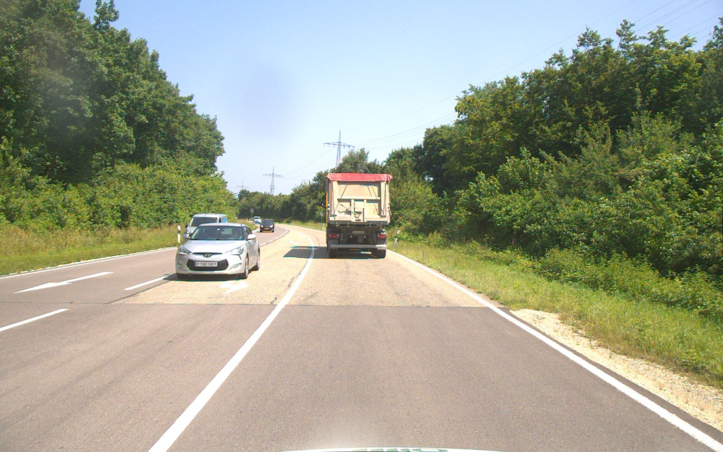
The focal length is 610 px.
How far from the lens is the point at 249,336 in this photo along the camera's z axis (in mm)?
8181

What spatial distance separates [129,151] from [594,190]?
50.0m

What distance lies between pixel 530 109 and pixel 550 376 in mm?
36533

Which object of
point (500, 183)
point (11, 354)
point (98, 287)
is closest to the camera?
point (11, 354)

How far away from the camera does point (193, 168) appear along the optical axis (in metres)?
69.0

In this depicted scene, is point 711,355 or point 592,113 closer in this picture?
point 711,355

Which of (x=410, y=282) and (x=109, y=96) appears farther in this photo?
(x=109, y=96)

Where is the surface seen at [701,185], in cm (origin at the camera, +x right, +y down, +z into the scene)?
(986, -104, 1794)

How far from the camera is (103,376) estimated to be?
598 cm

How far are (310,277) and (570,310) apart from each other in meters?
7.66

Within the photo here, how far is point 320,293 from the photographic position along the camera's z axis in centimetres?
1281

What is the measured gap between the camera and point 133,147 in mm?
60021

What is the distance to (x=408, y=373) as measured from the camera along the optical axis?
6281mm

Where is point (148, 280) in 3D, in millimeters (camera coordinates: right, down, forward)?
(-5550, 1399, 15446)

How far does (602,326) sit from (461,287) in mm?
5374

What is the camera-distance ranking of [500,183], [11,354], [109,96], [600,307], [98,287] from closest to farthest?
[11,354] < [600,307] < [98,287] < [500,183] < [109,96]

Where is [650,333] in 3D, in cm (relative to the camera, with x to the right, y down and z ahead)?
(382, 143, 821)

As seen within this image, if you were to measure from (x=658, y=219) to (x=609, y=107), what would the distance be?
2150cm

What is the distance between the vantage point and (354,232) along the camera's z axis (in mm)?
24959

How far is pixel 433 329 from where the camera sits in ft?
28.6

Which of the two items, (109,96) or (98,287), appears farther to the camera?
(109,96)

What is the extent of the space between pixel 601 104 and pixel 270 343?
31678 millimetres

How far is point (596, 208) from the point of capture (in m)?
21.4
